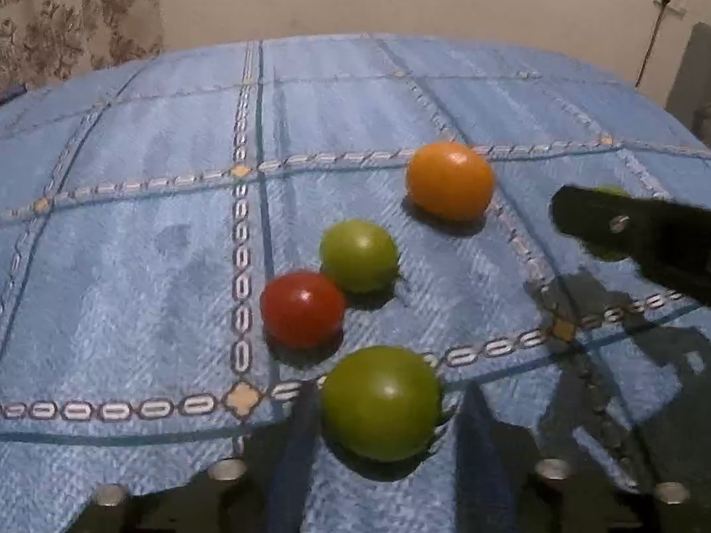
The small green tomato @ (360, 255): how wide?
1.2 in

Quick check: width of the orange-coloured tomato @ (449, 181)?
1.6 in

Judging by the image, how wide do you think the red tomato @ (302, 308) is?
1.1 in

